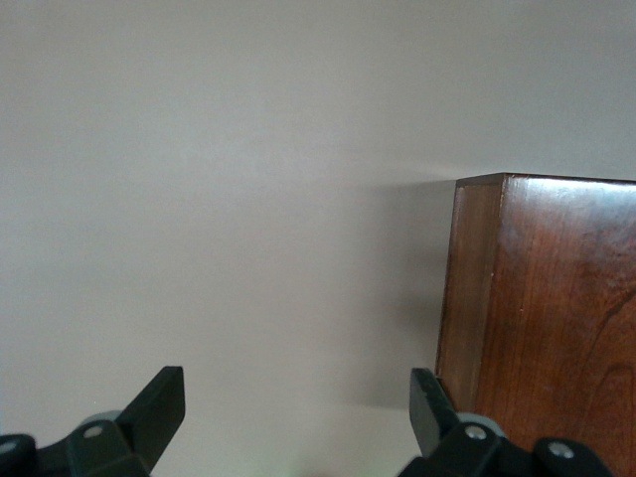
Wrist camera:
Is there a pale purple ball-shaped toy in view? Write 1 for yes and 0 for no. 0
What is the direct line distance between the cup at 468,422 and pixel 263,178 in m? I don't see any cup in this image.
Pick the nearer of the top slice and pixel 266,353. I can't find the top slice in this picture.
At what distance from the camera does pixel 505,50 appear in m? 0.594 m
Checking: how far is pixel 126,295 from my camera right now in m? 0.707 m
